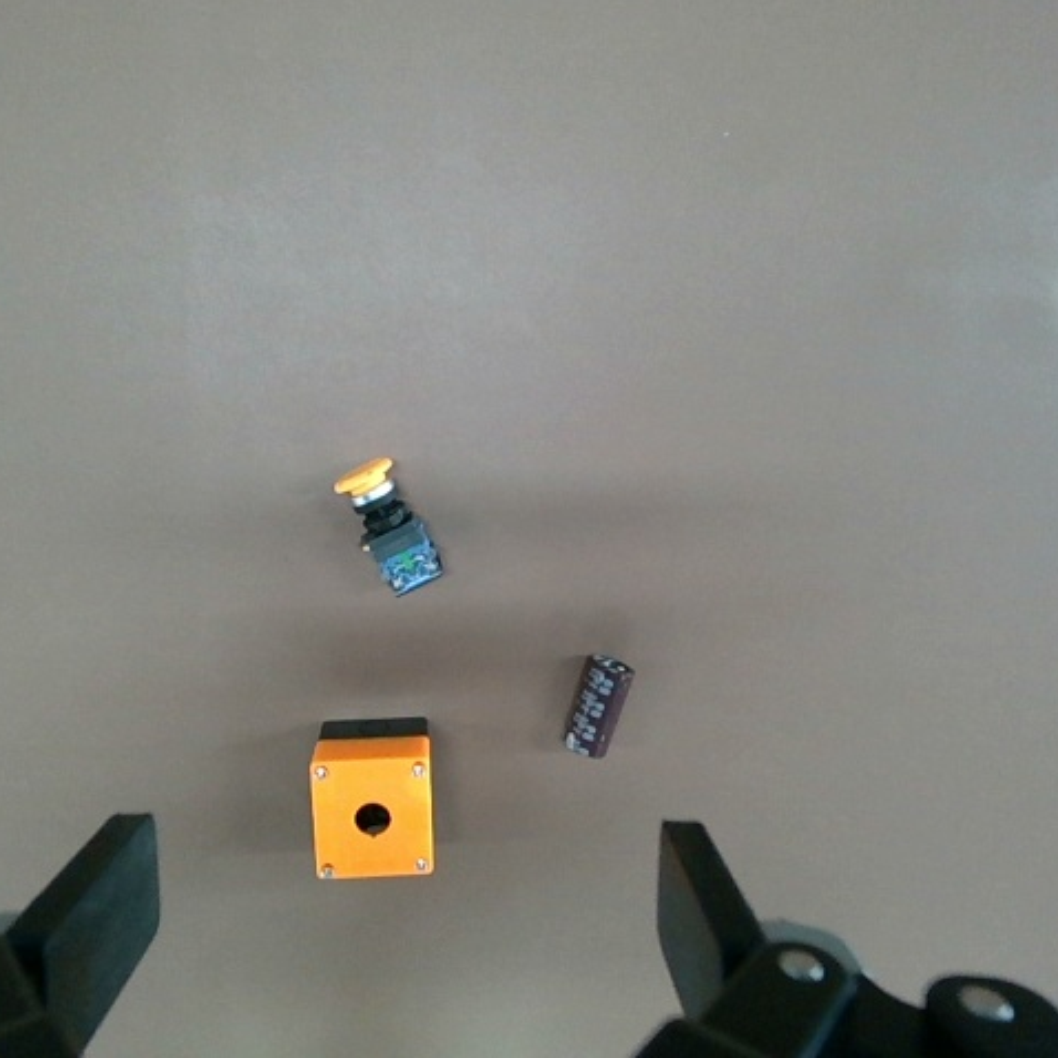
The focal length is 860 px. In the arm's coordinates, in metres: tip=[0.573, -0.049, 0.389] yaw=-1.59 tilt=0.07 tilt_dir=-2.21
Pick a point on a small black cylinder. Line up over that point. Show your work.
Small black cylinder: at (596, 707)
Where the gripper would land: (416, 537)
Gap right in the image: about 0.112 m
Gap up in the image: about -0.115 m
Image right, in the arm's axes = (cos(yaw), sin(yaw)) = (cos(-1.59), sin(-1.59)) = (-0.019, -1.000)
Image up, in the arm's axes = (-sin(yaw), cos(yaw)) = (1.000, -0.019)
Move = gap right * image right + gap up * image up = 0.112 * (-0.019, -1.000) + (-0.115) * (1.000, -0.019) = (-0.117, -0.110) m
Target = tip + move = (0.573, -0.049) + (-0.117, -0.110) = (0.456, -0.159) m
Distance to move = sqrt((-0.117)^2 + (-0.110)^2) = 0.161 m
Lined up already (within 0.02 m)? 0.161 >= 0.02, so no
